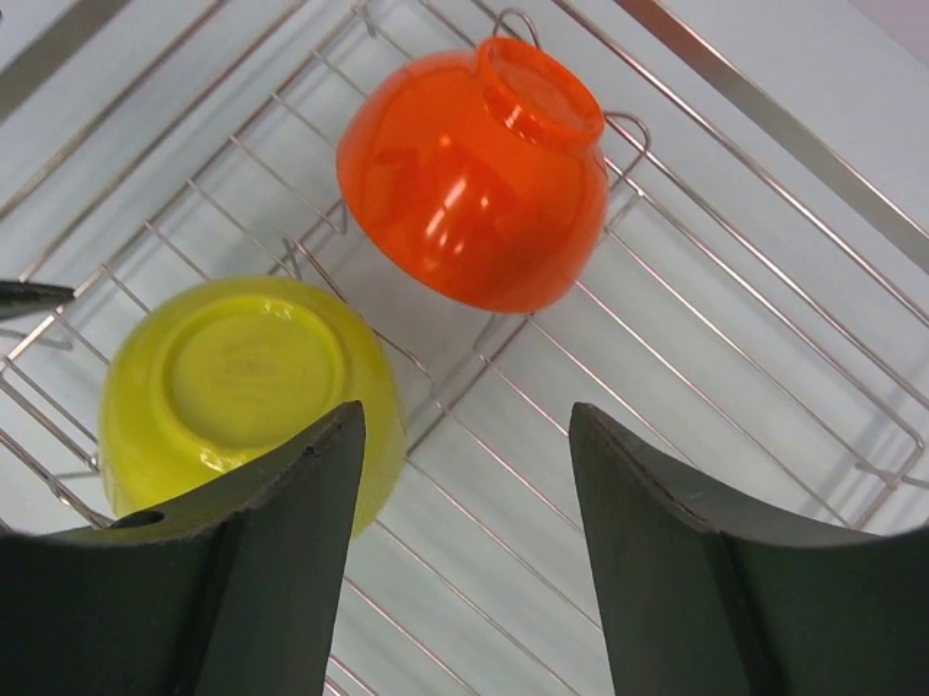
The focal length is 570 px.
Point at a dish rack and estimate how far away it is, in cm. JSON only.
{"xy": [733, 315], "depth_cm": 30.8}
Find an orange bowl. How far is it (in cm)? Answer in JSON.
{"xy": [472, 170], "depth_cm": 18.6}
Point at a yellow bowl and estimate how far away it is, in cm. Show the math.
Pixel: (240, 361)
Opposite edges: (104, 388), (401, 414)
Size in pixels = √((401 − 104)² + (414 − 388)²) = 298 px
True size ≈ 9.7 cm
Distance = focal length × true size / size in pixels = 570 × 9.7 / 298 = 18.6 cm
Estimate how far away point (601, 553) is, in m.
0.12
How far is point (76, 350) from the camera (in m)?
0.29
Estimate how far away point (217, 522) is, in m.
0.07
